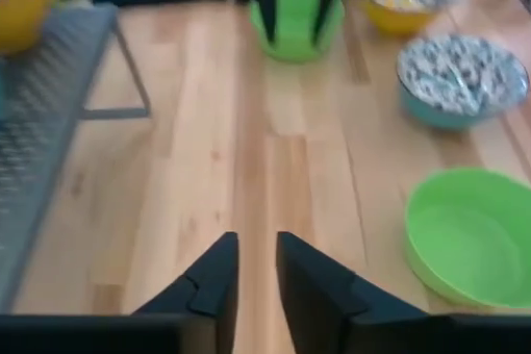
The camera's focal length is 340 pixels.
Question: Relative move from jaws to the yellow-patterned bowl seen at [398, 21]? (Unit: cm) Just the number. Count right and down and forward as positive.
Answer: [+20.4, -11.3, +37.5]

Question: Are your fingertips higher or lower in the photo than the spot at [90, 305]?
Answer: higher

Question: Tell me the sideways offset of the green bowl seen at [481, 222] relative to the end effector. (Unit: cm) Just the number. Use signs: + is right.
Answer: +22.2

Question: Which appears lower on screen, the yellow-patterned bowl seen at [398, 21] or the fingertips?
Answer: the fingertips

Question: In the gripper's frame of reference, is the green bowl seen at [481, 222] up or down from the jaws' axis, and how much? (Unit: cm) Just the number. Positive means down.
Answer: +7.7

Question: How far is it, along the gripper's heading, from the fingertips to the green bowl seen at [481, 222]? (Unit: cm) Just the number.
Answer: 18.3

